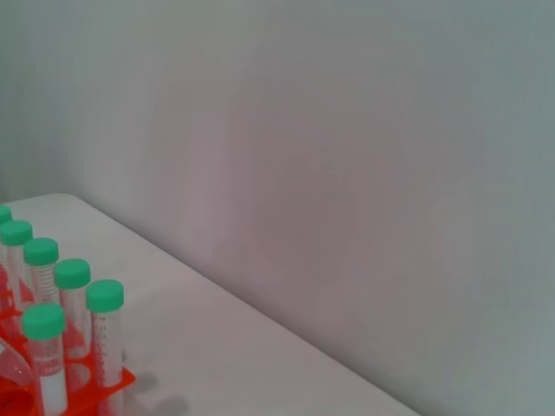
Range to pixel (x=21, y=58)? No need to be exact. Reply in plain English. The range from the camera to pixel (x=21, y=58) is 79 cm.
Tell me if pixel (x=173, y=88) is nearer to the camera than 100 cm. yes
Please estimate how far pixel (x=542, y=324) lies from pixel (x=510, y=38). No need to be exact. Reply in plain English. Measured point to point, pixel (x=542, y=324) and pixel (x=510, y=38) are 21 cm apart.
